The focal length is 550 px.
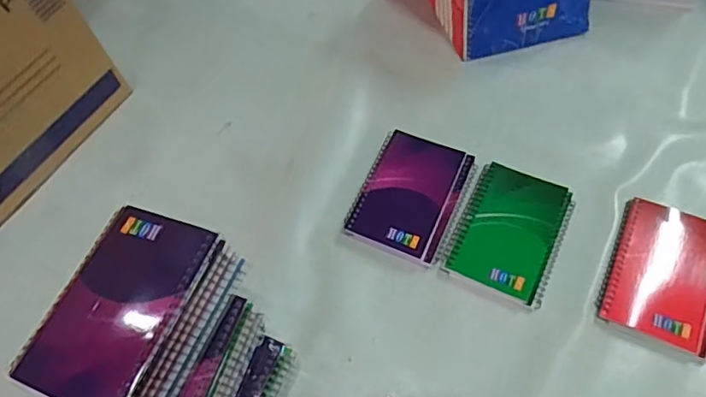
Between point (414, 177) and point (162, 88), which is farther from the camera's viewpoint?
point (162, 88)

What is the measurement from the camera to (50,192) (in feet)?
2.064

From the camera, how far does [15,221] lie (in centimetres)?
61.8

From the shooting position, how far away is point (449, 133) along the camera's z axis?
24.31 inches

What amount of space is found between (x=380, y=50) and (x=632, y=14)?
12.49 inches

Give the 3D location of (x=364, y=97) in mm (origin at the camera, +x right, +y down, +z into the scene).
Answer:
(14, -121, 661)

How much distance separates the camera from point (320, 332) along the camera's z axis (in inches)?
20.29

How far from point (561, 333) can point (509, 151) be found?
20.0 cm

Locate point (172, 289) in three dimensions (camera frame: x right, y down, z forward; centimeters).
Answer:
(-11.8, 5.9, 36.0)

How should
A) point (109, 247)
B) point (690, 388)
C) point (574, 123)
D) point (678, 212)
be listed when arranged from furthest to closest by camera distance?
point (574, 123) → point (678, 212) → point (690, 388) → point (109, 247)

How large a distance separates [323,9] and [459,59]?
0.219 metres

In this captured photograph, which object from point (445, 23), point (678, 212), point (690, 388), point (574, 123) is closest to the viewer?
point (690, 388)

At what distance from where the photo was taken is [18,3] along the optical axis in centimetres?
55.0

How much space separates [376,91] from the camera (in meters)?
0.666

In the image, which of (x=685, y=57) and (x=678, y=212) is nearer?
(x=678, y=212)

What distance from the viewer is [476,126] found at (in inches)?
24.51

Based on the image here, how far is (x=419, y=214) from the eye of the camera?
55.4 centimetres

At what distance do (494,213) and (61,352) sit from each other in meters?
0.393

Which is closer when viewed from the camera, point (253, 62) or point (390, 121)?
point (390, 121)

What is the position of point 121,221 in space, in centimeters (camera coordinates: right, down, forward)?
(-16.8, 1.6, 40.1)

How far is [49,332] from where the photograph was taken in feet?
1.182

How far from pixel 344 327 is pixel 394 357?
5.3 centimetres

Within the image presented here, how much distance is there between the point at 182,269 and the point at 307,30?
1.582ft
